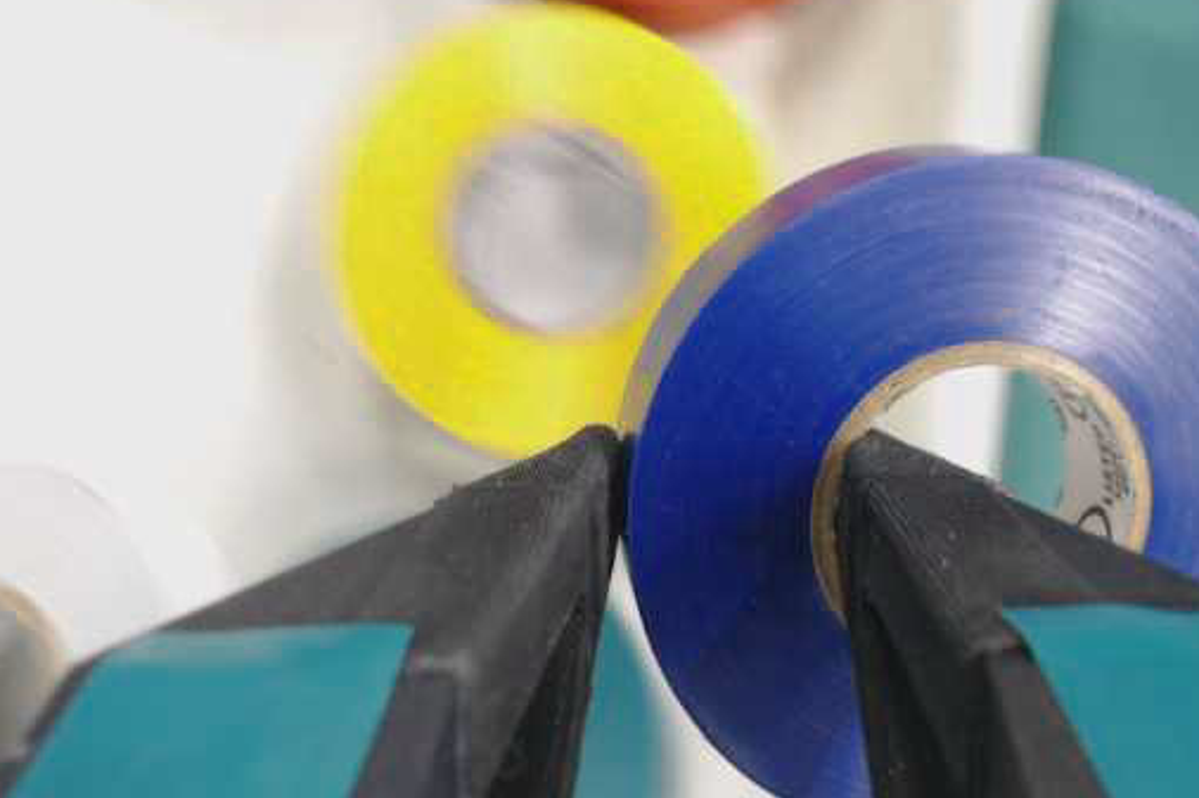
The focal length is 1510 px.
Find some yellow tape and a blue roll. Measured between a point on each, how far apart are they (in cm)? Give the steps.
Yellow tape: pixel (505, 387), depth ≈ 24.3 cm
Blue roll: pixel (906, 266), depth ≈ 13.1 cm
Offset in the image plane ≈ 4.8 cm
Depth offset = 24.3 - 13.1 = 11.2 cm
Total distance = sqrt(offset in the image plane^2 + depth offset^2) = sqrt(4.8^2 + 11.2^2) = 12.2 cm
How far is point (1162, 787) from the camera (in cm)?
6.8
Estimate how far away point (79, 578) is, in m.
0.252
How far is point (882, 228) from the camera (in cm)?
13.0
